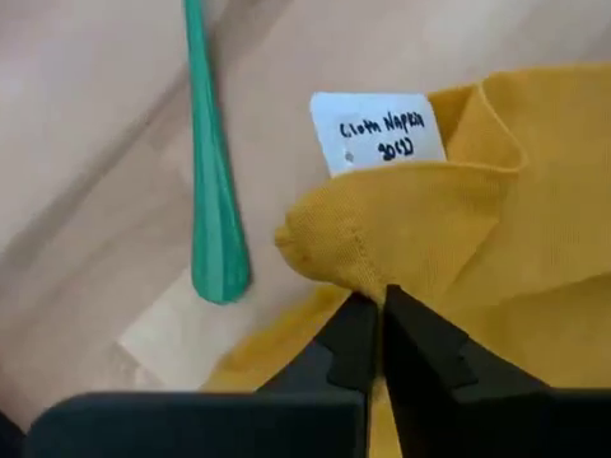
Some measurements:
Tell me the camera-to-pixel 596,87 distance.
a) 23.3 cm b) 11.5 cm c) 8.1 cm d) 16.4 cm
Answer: b
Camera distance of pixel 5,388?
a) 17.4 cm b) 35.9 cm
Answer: a
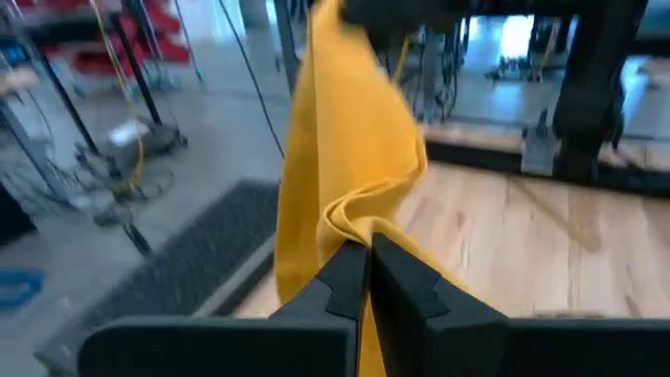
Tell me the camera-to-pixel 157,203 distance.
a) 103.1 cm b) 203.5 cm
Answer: b
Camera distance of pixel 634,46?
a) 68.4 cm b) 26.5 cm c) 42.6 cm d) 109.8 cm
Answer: a
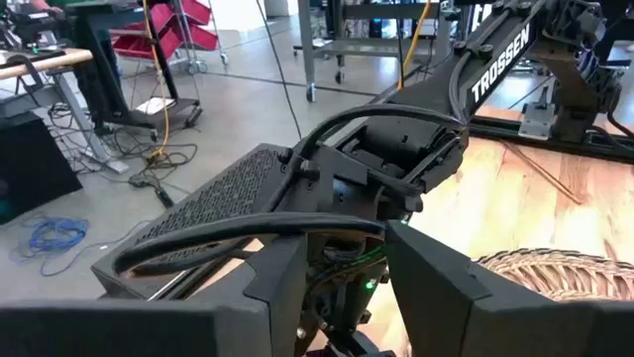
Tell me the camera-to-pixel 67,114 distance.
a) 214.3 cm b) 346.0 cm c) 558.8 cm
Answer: a
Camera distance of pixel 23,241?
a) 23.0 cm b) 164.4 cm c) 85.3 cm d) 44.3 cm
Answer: b
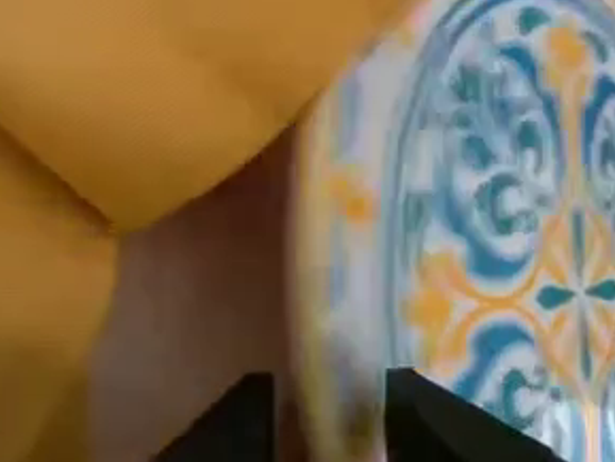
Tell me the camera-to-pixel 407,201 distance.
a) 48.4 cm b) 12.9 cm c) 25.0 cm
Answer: b
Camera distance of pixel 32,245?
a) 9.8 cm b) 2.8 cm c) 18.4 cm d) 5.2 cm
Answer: a
